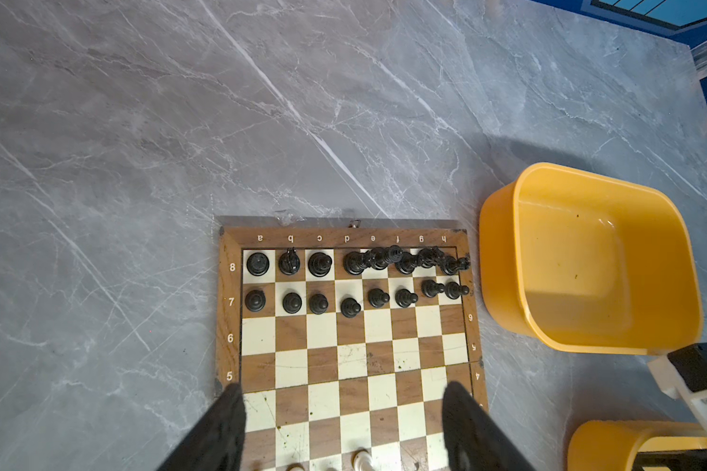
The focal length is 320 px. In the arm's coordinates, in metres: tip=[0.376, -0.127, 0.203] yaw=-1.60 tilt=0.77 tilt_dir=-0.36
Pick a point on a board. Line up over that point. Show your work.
Board: pixel (342, 382)
Going straight down, the gripper lands at: (276, 344)
Gap right in the image ≈ 0.056 m
Gap up in the image ≈ -0.030 m
Image right, in the arm's axes = (cos(yaw), sin(yaw)) = (cos(-1.60), sin(-1.60)) = (-0.029, -1.000)
Image up, in the arm's axes = (-sin(yaw), cos(yaw)) = (1.000, -0.029)
Move = gap right · image right + gap up · image up = 0.056 · (-0.029, -1.000) + (-0.030) · (1.000, -0.029) = (-0.032, -0.055) m
New position = tip + move = (0.376, -0.127) + (-0.032, -0.055) = (0.344, -0.182) m
Length of the move = √((-0.032)² + (-0.055)²) = 0.064 m
Lined up already (within 0.02 m)? 0.064 ≥ 0.02, so no
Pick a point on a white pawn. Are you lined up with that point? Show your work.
White pawn: pixel (364, 468)
Going straight down, the gripper lands at: (276, 344)
Gap right in the image ≈ 0.071 m
Gap up in the image ≈ -0.087 m
Image right, in the arm's axes = (cos(yaw), sin(yaw)) = (cos(-1.60), sin(-1.60)) = (-0.029, -1.000)
Image up, in the arm's axes = (-sin(yaw), cos(yaw)) = (1.000, -0.029)
Move = gap right · image right + gap up · image up = 0.071 · (-0.029, -1.000) + (-0.087) · (1.000, -0.029) = (-0.089, -0.068) m
New position = tip + move = (0.376, -0.127) + (-0.089, -0.068) = (0.287, -0.195) m
Length of the move = √((-0.089)² + (-0.068)²) = 0.112 m
Lined up (within 0.02 m)? 0.112 ≥ 0.02, so no
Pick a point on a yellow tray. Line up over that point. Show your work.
Yellow tray: pixel (588, 277)
Going straight down, the gripper lands at: (276, 344)
Gap right in the image ≈ 0.368 m
Gap up in the image ≈ 0.058 m
Image right, in the arm's axes = (cos(yaw), sin(yaw)) = (cos(-1.60), sin(-1.60)) = (-0.029, -1.000)
Image up, in the arm's axes = (-sin(yaw), cos(yaw)) = (1.000, -0.029)
Move = gap right · image right + gap up · image up = 0.368 · (-0.029, -1.000) + 0.058 · (1.000, -0.029) = (0.047, -0.370) m
New position = tip + move = (0.376, -0.127) + (0.047, -0.370) = (0.423, -0.497) m
Length of the move = √(0.047² + (-0.370)²) = 0.373 m
Lined up already (within 0.02 m)? 0.373 ≥ 0.02, so no
